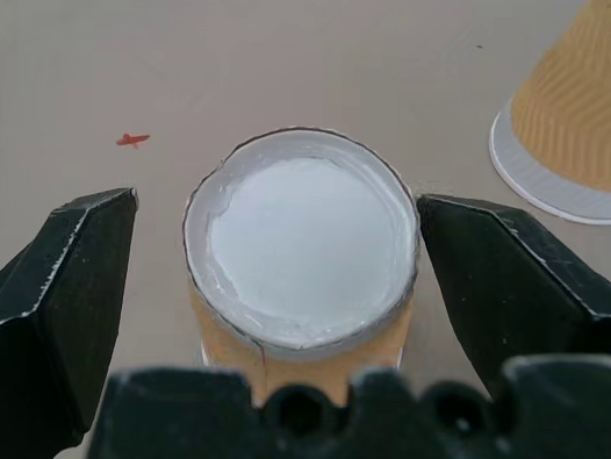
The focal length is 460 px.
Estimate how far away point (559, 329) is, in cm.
6.2
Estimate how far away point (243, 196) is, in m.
0.096
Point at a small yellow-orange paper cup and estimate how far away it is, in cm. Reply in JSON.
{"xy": [301, 229], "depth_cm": 9.1}
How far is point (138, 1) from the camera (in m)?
0.280
